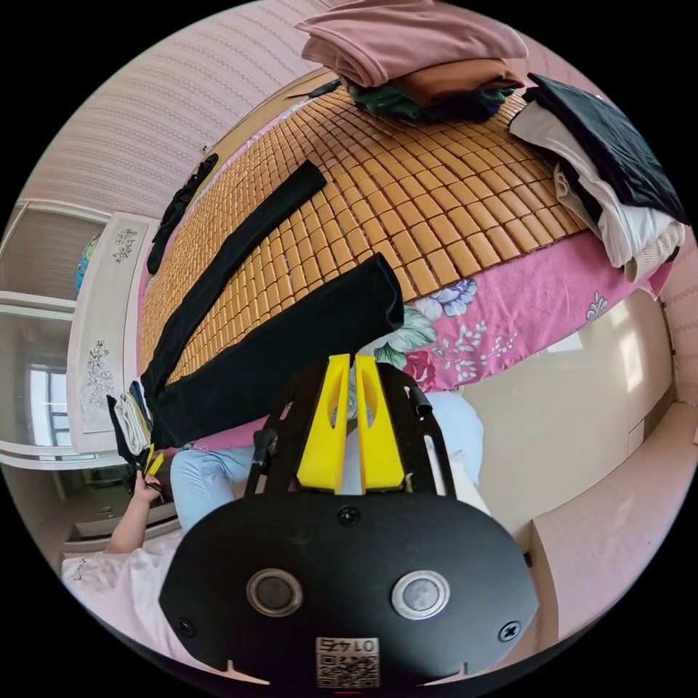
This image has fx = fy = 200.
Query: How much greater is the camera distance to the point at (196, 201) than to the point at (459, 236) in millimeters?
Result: 396
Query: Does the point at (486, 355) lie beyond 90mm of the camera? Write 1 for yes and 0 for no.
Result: 1
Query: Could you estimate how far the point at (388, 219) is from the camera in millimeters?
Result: 190
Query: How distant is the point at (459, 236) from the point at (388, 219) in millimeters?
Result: 78
